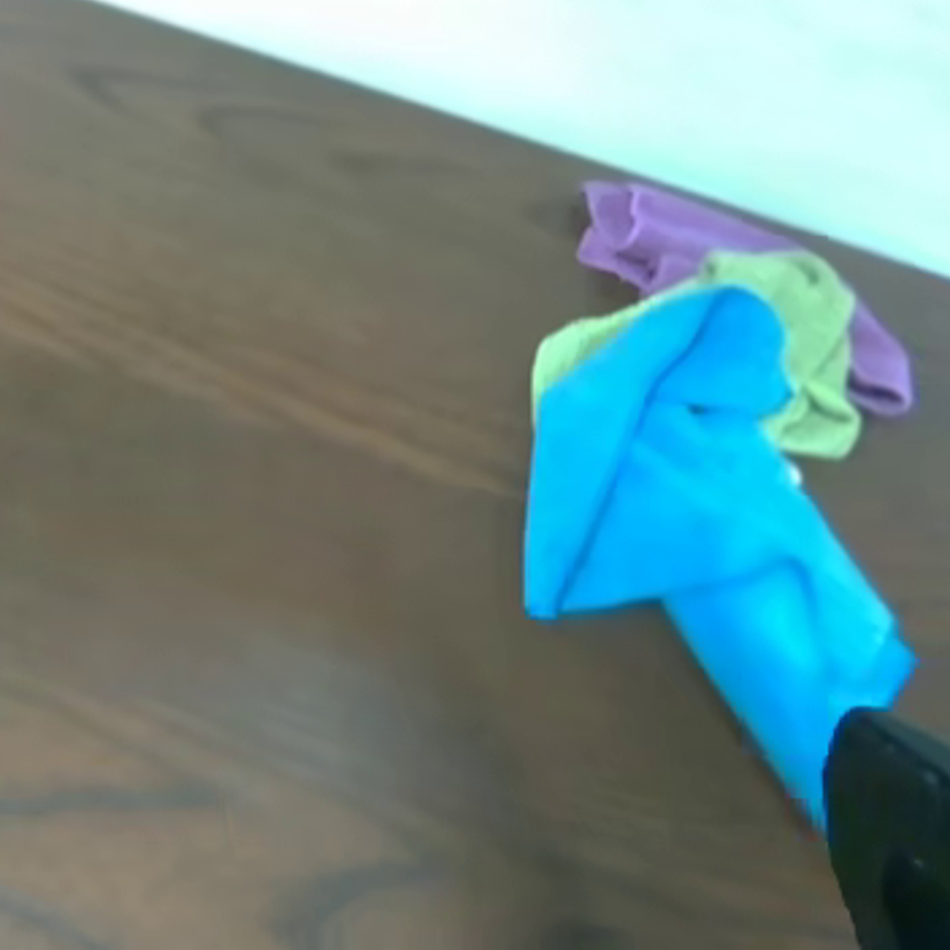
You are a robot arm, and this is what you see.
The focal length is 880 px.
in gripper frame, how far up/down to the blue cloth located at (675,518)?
Shift 12.7 cm down.

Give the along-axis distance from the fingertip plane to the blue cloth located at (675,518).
29.6 cm from the fingertips.

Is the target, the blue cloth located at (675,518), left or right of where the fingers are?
Looks like right.

